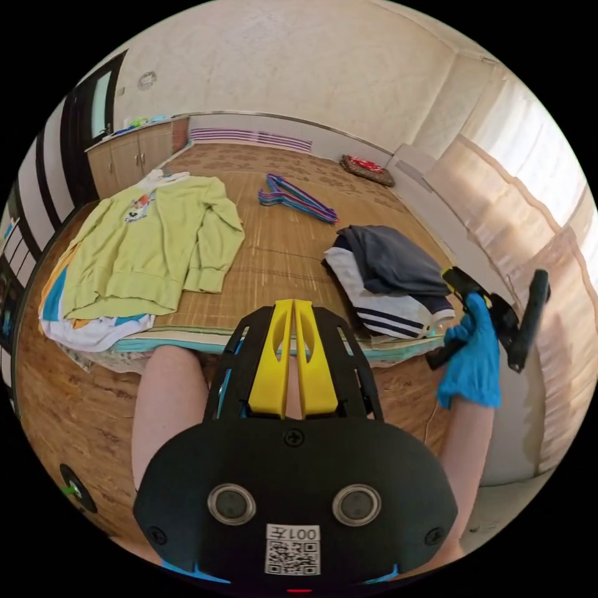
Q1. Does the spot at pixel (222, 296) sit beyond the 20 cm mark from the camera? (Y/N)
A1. Y.

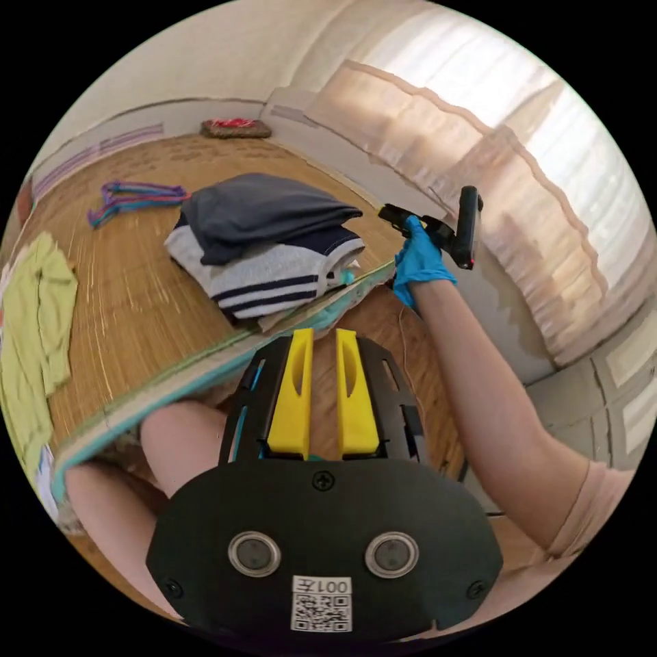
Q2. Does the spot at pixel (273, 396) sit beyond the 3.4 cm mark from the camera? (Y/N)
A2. Y.

